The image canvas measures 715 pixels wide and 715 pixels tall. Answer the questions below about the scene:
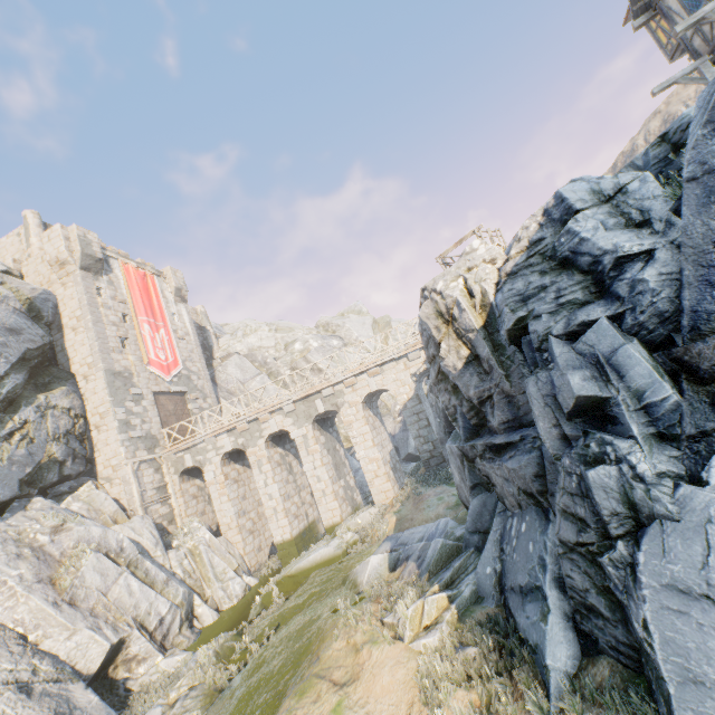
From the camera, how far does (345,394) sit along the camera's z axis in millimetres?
18891

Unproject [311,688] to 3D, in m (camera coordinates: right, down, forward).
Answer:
(-0.94, 6.74, 7.28)

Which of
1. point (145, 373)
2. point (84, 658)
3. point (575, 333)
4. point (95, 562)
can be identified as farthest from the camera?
point (145, 373)

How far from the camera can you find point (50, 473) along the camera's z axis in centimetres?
1661

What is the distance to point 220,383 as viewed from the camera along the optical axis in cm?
3212

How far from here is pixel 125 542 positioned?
15.3m

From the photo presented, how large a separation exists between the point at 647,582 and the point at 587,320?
141 inches

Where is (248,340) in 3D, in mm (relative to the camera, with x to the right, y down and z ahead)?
(-11664, -1854, 38281)

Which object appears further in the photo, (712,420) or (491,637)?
(491,637)

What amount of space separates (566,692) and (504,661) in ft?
4.61

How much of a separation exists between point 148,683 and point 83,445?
11969mm

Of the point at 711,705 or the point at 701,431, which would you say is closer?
the point at 711,705

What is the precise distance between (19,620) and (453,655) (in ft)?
45.2

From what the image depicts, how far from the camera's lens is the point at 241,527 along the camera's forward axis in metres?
20.0

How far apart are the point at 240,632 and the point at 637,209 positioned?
15.1m

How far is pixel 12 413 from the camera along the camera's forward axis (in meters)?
15.6

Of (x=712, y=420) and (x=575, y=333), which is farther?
(x=575, y=333)

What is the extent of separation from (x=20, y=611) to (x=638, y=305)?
60.9 ft

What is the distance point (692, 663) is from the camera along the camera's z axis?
370cm

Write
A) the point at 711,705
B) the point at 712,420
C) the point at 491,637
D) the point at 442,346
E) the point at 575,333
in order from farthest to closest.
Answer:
the point at 442,346, the point at 491,637, the point at 575,333, the point at 712,420, the point at 711,705

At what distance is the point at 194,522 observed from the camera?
65.1ft

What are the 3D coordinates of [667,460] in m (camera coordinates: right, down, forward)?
(4.08, 1.36, 4.70)

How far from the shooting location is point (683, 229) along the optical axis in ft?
16.1
